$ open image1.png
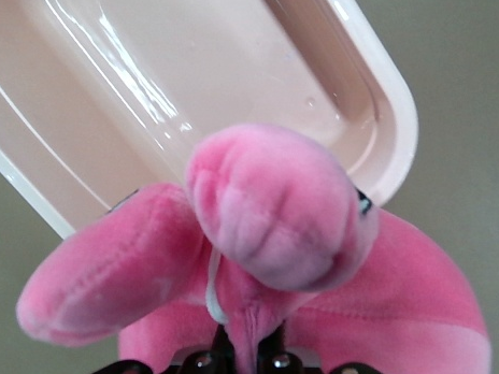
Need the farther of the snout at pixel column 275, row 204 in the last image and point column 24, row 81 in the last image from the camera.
point column 24, row 81 in the last image
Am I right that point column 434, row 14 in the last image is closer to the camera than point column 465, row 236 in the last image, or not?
yes
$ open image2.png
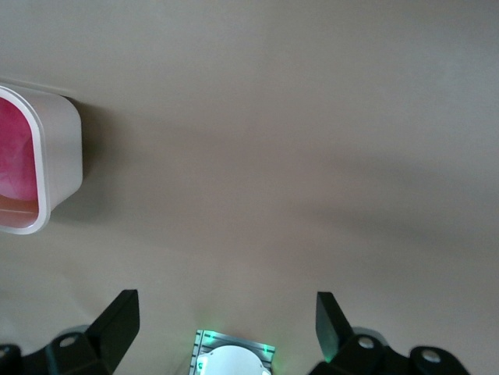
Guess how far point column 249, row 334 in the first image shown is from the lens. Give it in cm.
12.8 centimetres
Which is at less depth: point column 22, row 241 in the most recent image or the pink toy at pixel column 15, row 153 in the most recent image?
the pink toy at pixel column 15, row 153 in the most recent image
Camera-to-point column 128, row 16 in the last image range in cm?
48.9 centimetres
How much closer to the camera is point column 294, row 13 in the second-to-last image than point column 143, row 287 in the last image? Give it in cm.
34.5 centimetres
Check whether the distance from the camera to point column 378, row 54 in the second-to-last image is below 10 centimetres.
no
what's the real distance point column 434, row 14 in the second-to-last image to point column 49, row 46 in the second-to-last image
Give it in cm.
33.8 centimetres
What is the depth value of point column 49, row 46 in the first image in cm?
38.2 centimetres
